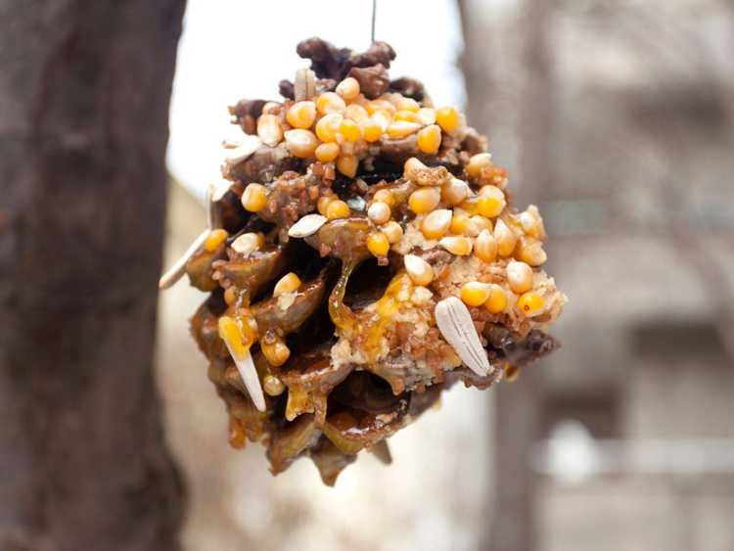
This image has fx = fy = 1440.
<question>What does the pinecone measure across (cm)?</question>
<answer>approx. 8.1 centimeters</answer>
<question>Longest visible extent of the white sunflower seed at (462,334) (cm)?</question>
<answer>approx. 1.8 centimeters</answer>
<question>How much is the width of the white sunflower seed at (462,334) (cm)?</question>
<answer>approx. 0.6 centimeters</answer>
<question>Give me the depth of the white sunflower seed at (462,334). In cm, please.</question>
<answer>approx. 29.6 centimeters</answer>
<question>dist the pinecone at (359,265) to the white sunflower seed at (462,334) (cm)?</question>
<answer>approx. 3.7 centimeters</answer>
